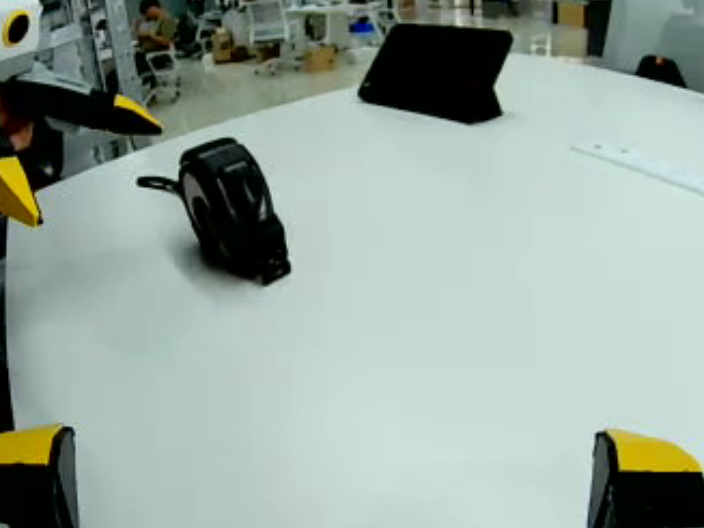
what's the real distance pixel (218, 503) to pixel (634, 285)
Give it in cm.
Roughly 28.4 centimeters.
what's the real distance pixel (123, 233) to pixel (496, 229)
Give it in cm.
Roughly 32.1 centimeters.
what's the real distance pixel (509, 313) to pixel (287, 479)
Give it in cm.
Roughly 16.1 centimeters.
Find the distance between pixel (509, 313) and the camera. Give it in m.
Around 0.267 meters.
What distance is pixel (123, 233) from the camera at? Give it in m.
It's roughly 0.377 meters from the lens.
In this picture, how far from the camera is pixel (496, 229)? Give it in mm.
It's about 345 millimeters away.
